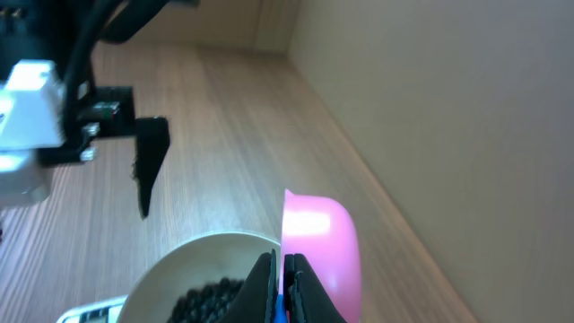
Is the bowl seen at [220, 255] positioned less than 9 centimeters from the arm's fingertips? no
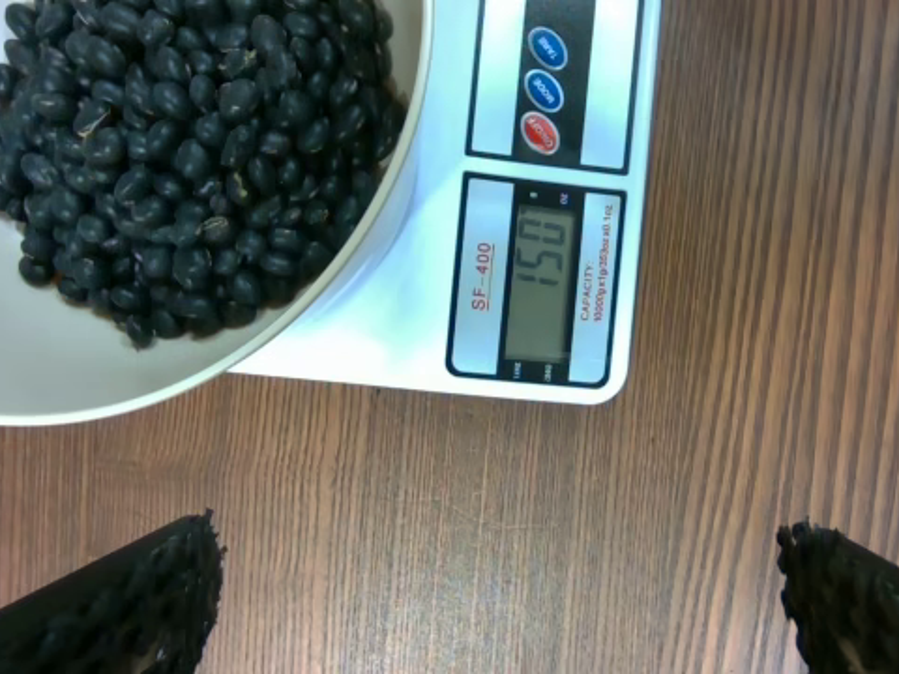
Is the bowl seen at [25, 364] positioned less than 8.3 centimeters from the arm's fingertips? no
